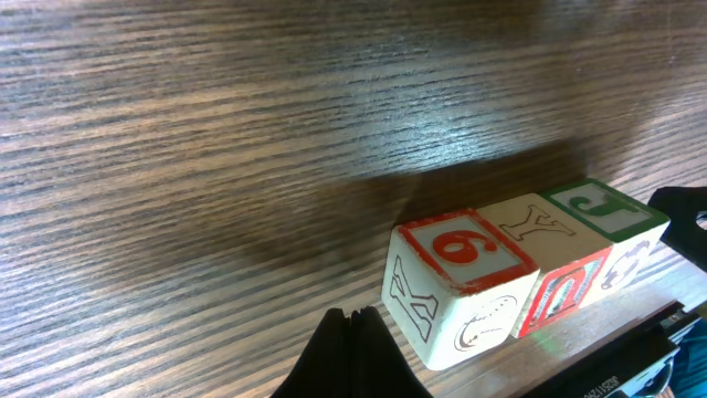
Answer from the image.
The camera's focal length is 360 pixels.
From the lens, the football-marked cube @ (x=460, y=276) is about 3 in away.
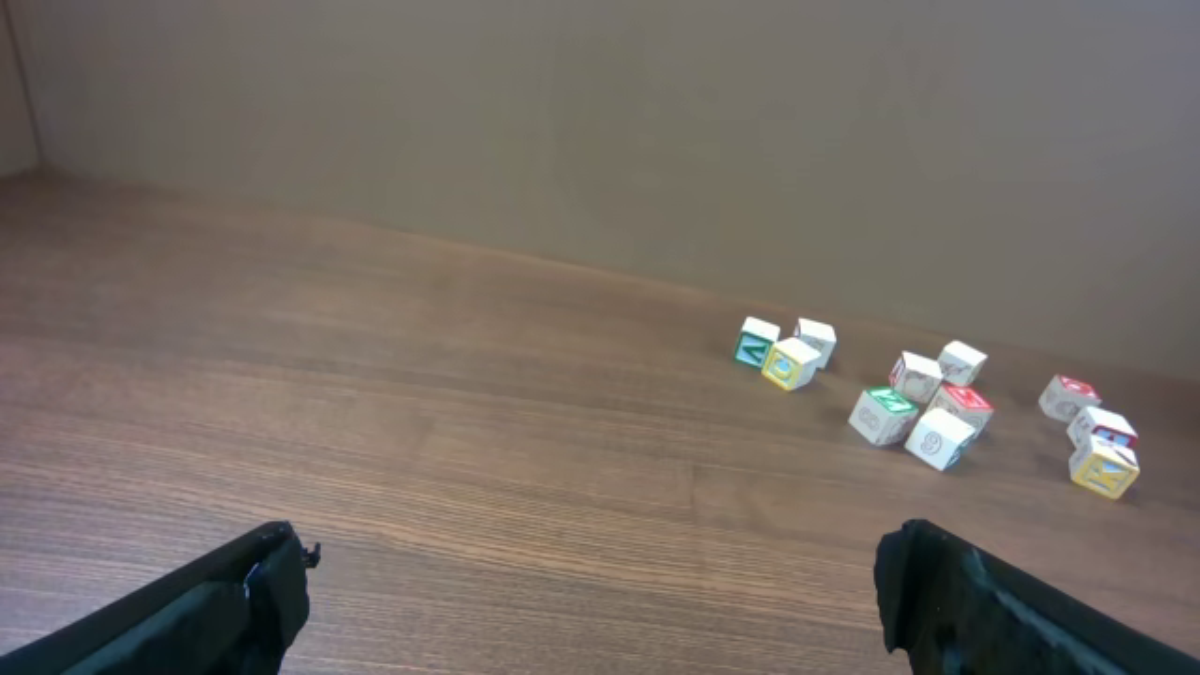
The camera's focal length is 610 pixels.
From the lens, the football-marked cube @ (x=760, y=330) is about 20 in away.
